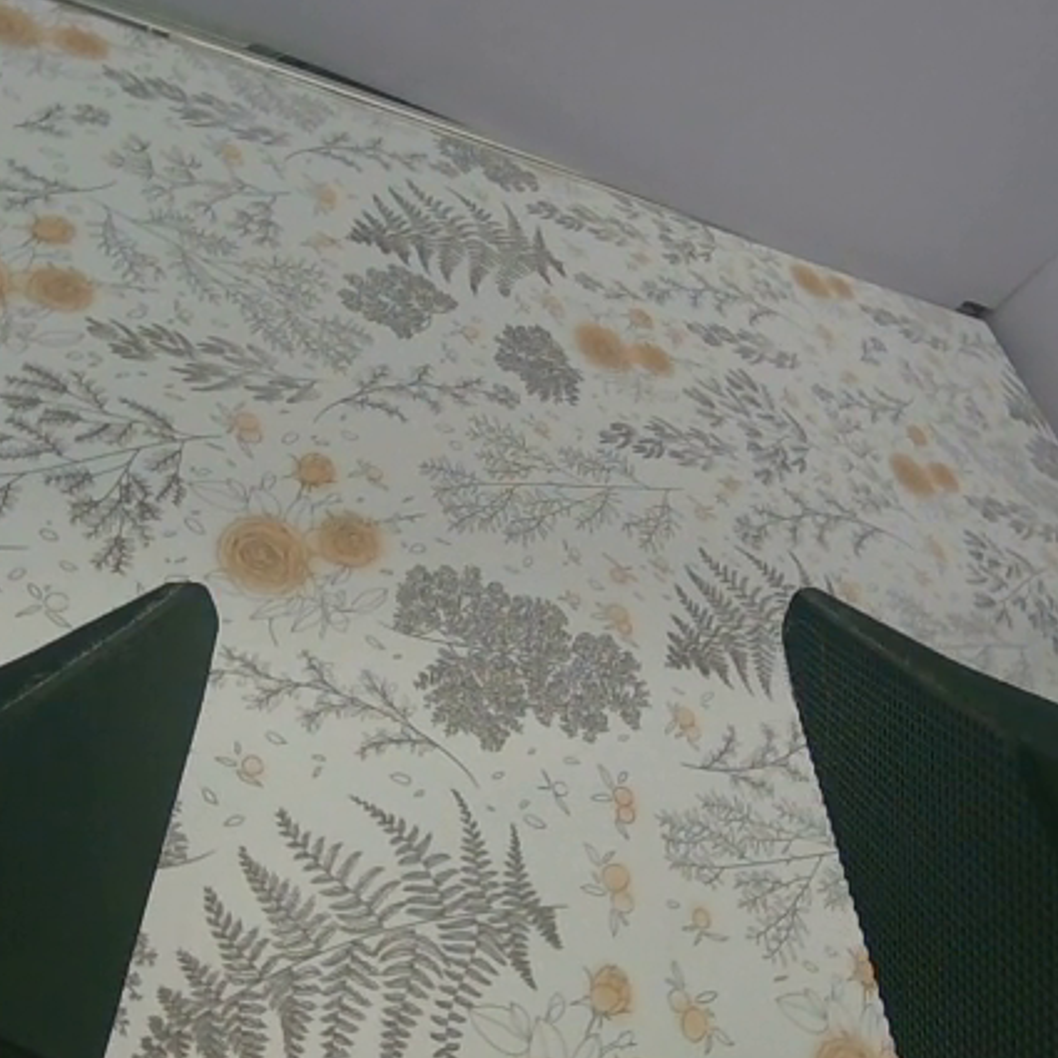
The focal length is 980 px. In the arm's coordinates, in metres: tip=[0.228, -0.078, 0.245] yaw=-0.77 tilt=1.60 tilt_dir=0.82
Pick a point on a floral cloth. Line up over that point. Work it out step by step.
Floral cloth: pixel (108, 309)
Going straight down, the gripper lands at: (149, 985)
Error right in the picture: about -0.087 m
Error up in the picture: about 0.276 m
Picture right, in the arm's axes = (cos(yaw), sin(yaw)) = (cos(-0.77), sin(-0.77)) = (0.718, -0.696)
Picture up, in the arm's axes = (-sin(yaw), cos(yaw)) = (0.696, 0.718)
Move = error right * picture right + error up * picture up = -0.087 * (0.718, -0.696) + 0.276 * (0.696, 0.718) = (0.130, 0.259) m
Goal = tip + move = (0.228, -0.078) + (0.130, 0.259) = (0.358, 0.181) m
Length of the move = sqrt(0.130^2 + 0.259^2) = 0.290 m
Lined up before moving (within 0.02 m)? 0.290 >= 0.02, so no
